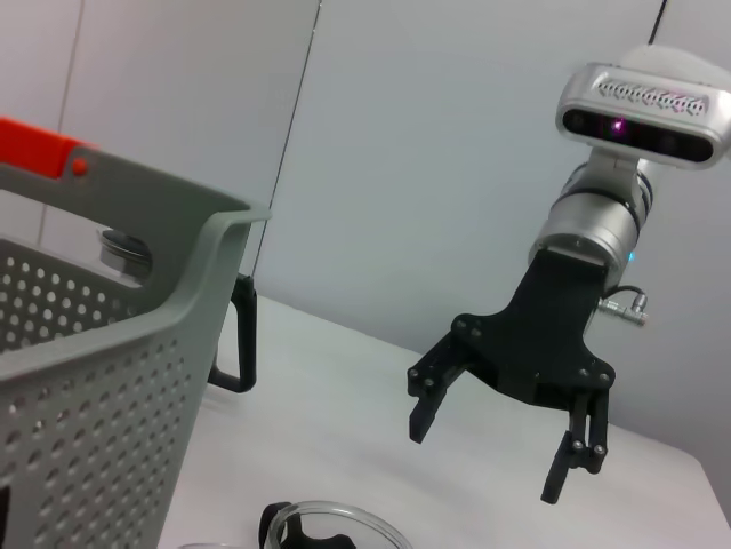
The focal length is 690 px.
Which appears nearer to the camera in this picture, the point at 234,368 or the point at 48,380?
the point at 48,380

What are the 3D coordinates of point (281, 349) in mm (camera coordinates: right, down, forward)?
(-81, 76, 742)

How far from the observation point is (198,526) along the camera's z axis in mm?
401

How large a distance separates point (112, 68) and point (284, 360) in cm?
31.6

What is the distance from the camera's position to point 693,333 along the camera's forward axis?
82.8cm

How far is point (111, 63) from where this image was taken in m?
0.56

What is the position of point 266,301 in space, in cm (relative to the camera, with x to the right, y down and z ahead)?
(-11.8, 3.0, 90.2)

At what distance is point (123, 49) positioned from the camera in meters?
0.57

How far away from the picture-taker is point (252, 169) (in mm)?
853

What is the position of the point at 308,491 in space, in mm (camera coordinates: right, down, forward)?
(-33, 144, 474)

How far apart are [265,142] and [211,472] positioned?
0.50 meters

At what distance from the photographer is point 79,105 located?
1.787 feet

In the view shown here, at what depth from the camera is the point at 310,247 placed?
0.92 meters

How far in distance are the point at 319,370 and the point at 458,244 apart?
0.901 ft

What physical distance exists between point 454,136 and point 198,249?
2.115 ft

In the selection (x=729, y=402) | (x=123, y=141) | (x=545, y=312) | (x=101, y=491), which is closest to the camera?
(x=101, y=491)

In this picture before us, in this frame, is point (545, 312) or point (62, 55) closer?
point (545, 312)

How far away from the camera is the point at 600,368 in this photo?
0.39 metres

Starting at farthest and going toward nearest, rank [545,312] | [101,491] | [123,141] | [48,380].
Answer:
[123,141], [545,312], [101,491], [48,380]

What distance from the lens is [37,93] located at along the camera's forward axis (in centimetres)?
50.2

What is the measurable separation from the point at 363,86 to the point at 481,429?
450 mm

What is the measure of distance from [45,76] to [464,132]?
50.2 centimetres
